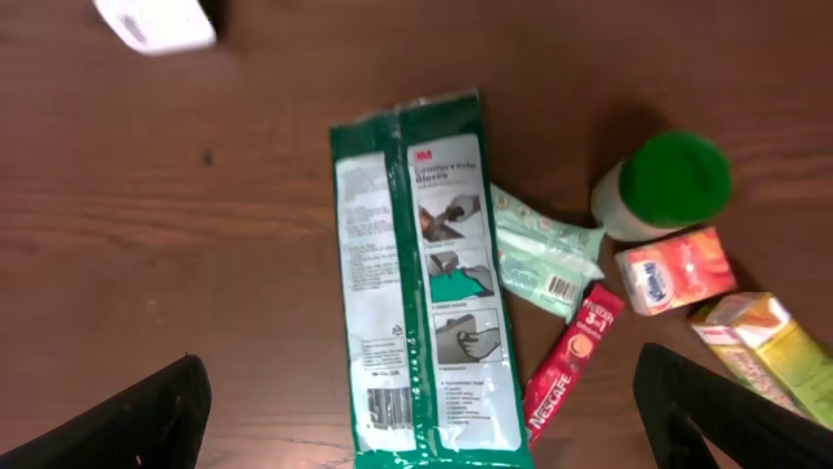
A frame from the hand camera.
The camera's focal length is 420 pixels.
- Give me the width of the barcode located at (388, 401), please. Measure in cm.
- I'd put it at 3 centimetres.
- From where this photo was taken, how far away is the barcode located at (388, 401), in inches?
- Its depth is about 13 inches.
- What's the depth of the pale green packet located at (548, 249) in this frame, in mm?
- The camera is 338 millimetres from the pale green packet located at (548, 249).
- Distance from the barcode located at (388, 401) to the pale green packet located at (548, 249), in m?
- They're about 0.17 metres apart.
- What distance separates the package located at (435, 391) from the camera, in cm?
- 32 centimetres.
